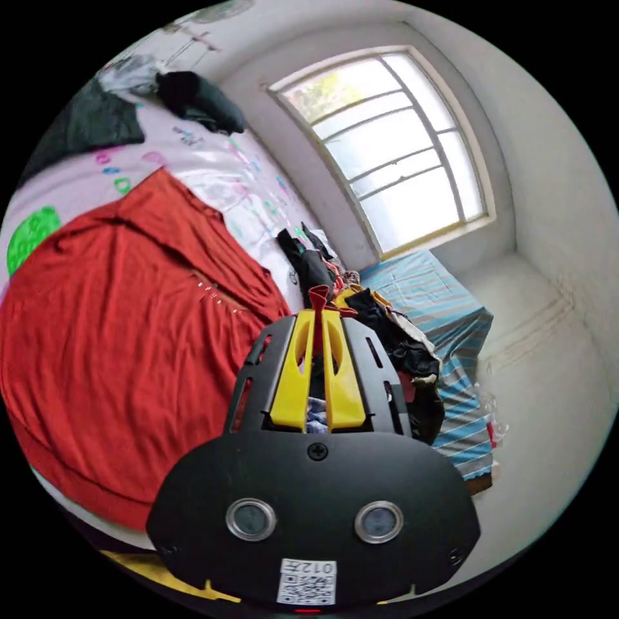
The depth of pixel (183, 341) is 0.31m.
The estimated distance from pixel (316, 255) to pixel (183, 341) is 1.04m.
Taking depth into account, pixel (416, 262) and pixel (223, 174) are 2.47m apart.
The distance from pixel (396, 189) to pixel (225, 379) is 3.04m.
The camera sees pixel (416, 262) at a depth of 2.24m.
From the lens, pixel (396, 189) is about 2.14m away.
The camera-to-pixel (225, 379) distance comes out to 0.37m.
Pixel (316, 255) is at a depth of 1.20m.
